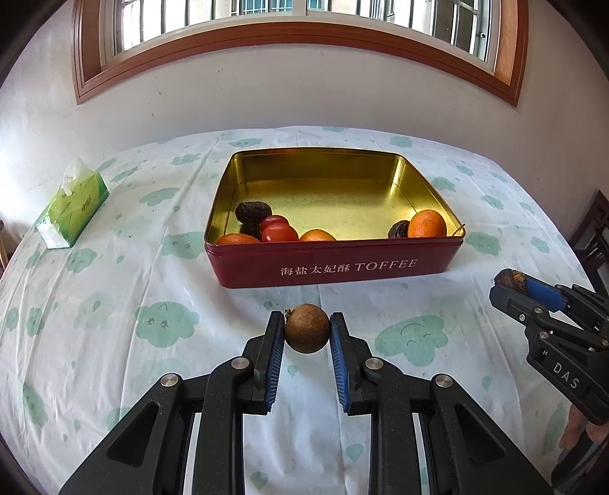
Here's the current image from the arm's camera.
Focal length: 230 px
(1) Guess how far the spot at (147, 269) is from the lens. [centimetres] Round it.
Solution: About 21 centimetres
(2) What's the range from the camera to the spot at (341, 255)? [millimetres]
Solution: About 180 millimetres
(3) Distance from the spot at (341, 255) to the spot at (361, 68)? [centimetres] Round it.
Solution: About 59 centimetres
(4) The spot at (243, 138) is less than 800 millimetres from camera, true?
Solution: Yep
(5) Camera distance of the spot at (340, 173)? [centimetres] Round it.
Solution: About 32 centimetres
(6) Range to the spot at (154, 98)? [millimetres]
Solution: About 461 millimetres
